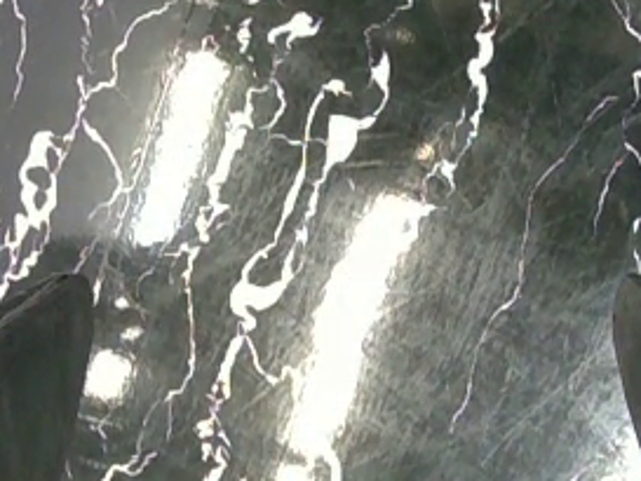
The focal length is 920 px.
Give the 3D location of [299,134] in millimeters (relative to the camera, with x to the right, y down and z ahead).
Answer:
(-8, -42, 362)

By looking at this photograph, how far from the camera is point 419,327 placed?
0.340 meters

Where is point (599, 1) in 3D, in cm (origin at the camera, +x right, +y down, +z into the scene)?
(9.5, -8.1, 30.2)

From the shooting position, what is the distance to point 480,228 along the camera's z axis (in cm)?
32.6

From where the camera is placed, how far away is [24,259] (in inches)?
17.20

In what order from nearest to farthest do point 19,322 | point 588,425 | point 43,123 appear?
point 19,322 → point 588,425 → point 43,123

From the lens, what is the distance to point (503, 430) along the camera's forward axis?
1.068 ft

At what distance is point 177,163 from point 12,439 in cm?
27.8

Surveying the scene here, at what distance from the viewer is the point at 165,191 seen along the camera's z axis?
1.297 feet

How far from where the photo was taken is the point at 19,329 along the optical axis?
0.124 meters

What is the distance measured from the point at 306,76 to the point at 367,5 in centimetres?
3.7

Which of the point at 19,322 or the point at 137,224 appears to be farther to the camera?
the point at 137,224

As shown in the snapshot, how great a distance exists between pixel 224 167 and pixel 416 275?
0.095 m

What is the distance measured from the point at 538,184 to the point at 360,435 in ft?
0.384

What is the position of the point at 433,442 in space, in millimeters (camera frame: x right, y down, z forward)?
(41, 73, 338)

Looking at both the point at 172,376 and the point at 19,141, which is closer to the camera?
the point at 172,376

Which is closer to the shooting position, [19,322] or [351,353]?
[19,322]

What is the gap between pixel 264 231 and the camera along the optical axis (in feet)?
1.219

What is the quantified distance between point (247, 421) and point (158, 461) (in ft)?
0.166

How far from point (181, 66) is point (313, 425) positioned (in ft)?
0.518

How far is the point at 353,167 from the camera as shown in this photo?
0.350 m

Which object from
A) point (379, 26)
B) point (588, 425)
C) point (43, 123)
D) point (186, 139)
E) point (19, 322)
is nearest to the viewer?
point (19, 322)

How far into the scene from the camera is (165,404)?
1.309ft
